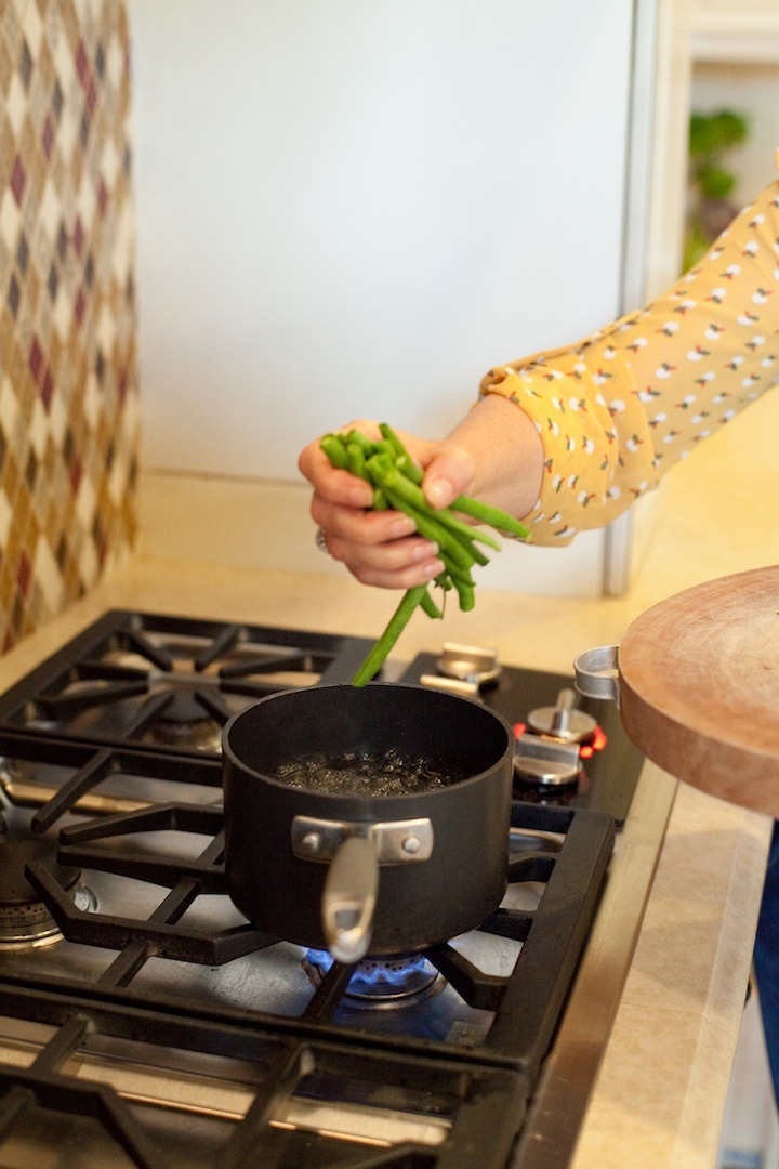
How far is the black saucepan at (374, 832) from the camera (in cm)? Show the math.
Edge pixels: (224, 823), (509, 823)
Real span ≈ 13.8 cm
Span in pixels = 509 − 224 = 285 px
Focal length ≈ 1380 px
Depth = focal length × real span / span in pixels = 1380 × 13.8 / 285 = 66.8 cm
